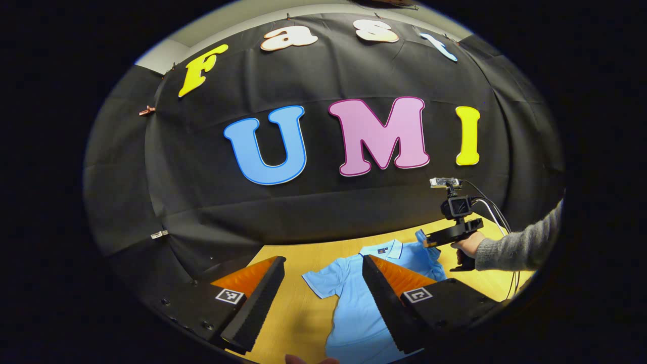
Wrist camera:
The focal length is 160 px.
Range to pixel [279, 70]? Around 43.4 cm.
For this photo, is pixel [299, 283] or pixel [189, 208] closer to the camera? Pixel [299, 283] is closer to the camera.
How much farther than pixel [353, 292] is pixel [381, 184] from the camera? By about 22.2 cm.
